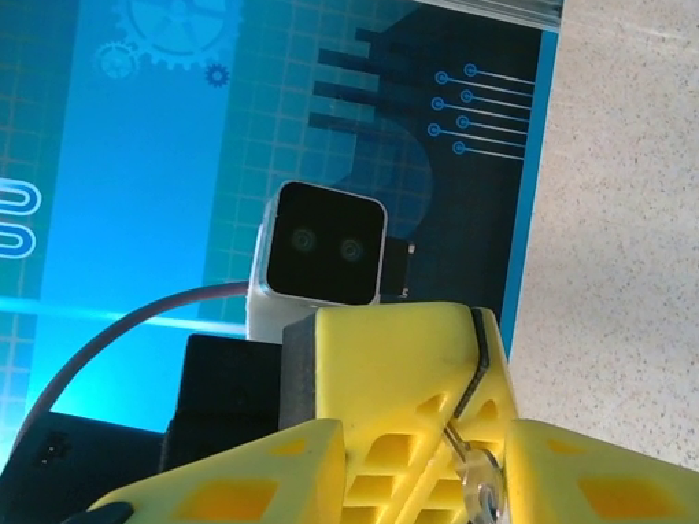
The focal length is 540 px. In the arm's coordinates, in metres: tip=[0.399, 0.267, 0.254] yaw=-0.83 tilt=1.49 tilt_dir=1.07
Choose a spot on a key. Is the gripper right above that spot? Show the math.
Key: at (479, 476)
Going straight down, the gripper lands: right of the image
Offset right in the image ≈ -0.016 m
Offset up in the image ≈ 0.002 m
Image right, in the arm's axes = (cos(yaw), sin(yaw)) = (cos(-0.83), sin(-0.83)) = (0.675, -0.738)
Image up, in the arm's axes = (-sin(yaw), cos(yaw)) = (0.738, 0.675)
Move = offset right · image right + offset up · image up = -0.016 · (0.675, -0.738) + 0.002 · (0.738, 0.675) = (-0.009, 0.013) m
Goal = tip + move = (0.399, 0.267) + (-0.009, 0.013) = (0.390, 0.280) m
Length of the move = √((-0.009)² + 0.013²) = 0.016 m
Lined up (within 0.02 m)? 0.016 < 0.02, so yes
